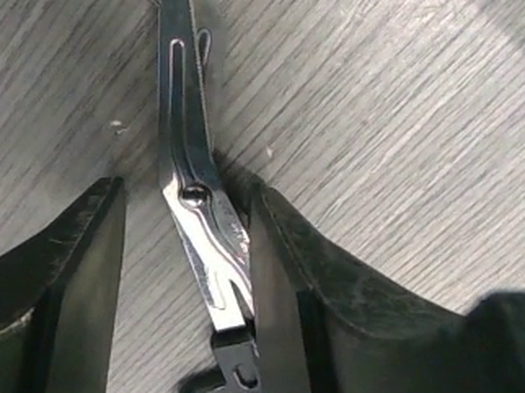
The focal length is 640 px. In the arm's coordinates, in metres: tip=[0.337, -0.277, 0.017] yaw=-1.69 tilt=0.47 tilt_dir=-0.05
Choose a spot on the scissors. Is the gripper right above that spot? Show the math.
Scissors: at (212, 232)
Going straight down, the gripper lands at: (182, 192)
Error right in the picture ≈ 0.007 m
Error up in the picture ≈ -0.010 m
Picture right, in the arm's axes = (cos(yaw), sin(yaw)) = (cos(-1.69), sin(-1.69)) = (-0.119, -0.993)
Picture up, in the arm's axes = (-sin(yaw), cos(yaw)) = (0.993, -0.119)
Move = error right × picture right + error up × picture up = 0.007 × (-0.119, -0.993) + (-0.010) × (0.993, -0.119) = (-0.011, -0.006) m
Goal = tip + move = (0.337, -0.277) + (-0.011, -0.006) = (0.326, -0.283) m
Length of the move = √((-0.011)² + (-0.006)²) = 0.013 m
Lined up (within 0.02 m)? 0.013 < 0.02, so yes
